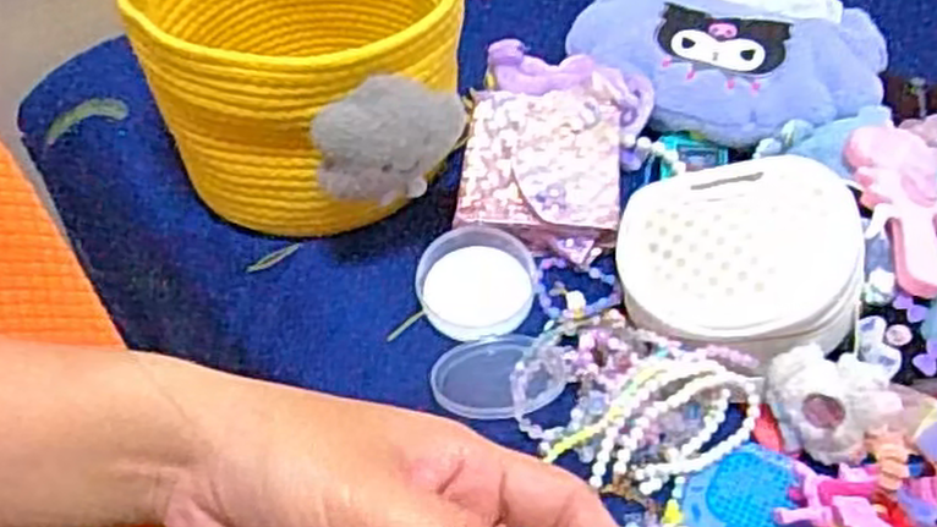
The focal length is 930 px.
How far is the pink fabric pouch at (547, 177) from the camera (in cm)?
70.4
